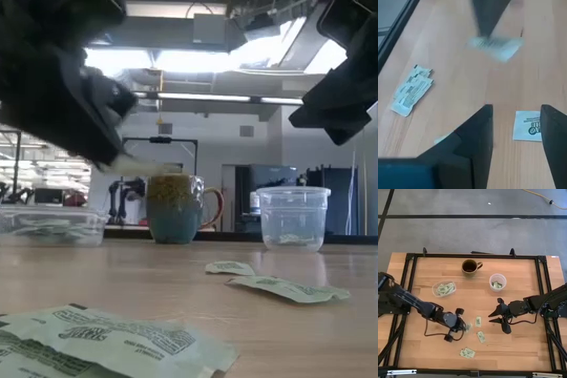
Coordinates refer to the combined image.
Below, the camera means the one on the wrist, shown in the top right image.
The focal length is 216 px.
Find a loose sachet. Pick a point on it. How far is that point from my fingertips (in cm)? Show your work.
Where the fingertips would meet: at (517, 117), depth ≈ 10.9 cm
Loose sachet: at (526, 125), depth ≈ 23.6 cm
Forward = object depth − fingertip depth = 23.6 − 10.9 = 12.7 cm
Right of the fingertips ≈ 2.3 cm
Down from the fingertips ≈ 3.1 cm
Distance = √(forward² + right² + down²) = √(12.7² + 2.3² + 3.1²) = 13.3 cm
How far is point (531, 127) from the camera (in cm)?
23.4
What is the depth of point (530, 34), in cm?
32.9
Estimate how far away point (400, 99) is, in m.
0.297
